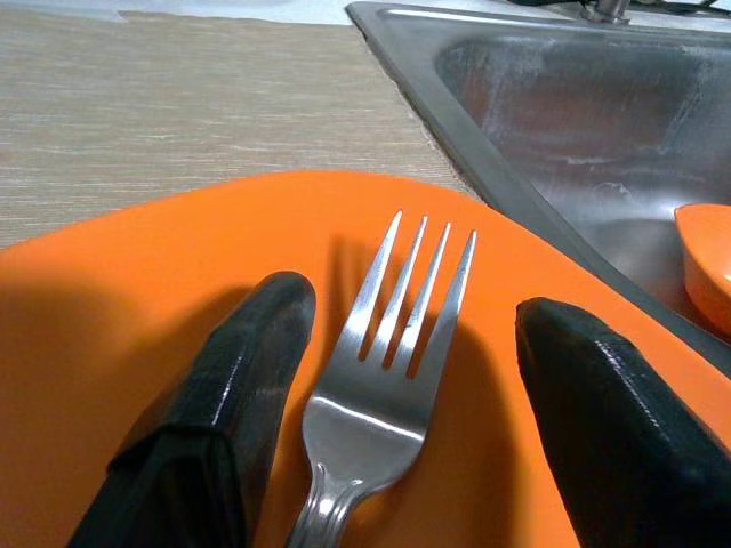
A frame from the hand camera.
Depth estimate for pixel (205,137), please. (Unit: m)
Close to 0.193 m.
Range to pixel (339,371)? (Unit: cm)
Close to 10.6 cm.
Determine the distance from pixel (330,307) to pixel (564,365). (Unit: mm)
Roughly 60 mm in a straight line.
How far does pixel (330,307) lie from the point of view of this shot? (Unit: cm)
12.0 cm, roughly.
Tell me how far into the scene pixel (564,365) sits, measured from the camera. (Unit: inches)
Close to 3.1 in.
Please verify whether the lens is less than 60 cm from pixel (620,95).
Yes.
